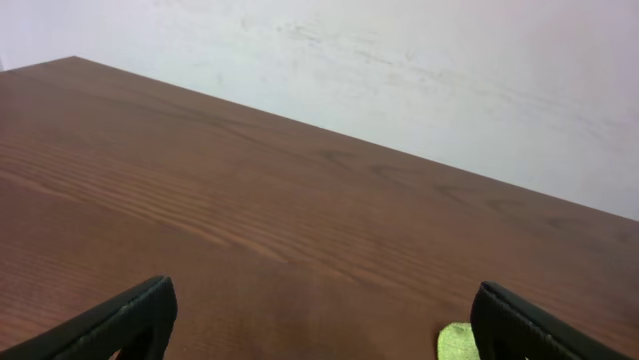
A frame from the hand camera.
**Question:** what correction lines the end effector up with the green cloth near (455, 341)? horizontal and vertical
In inches, please. A rough figure will do. Count right and down as positive.
**Answer:** 5, 7

**Question:** how far forward must the claw go to be level with the green cloth
In inches, please. A rough figure will do.
**Answer:** 5

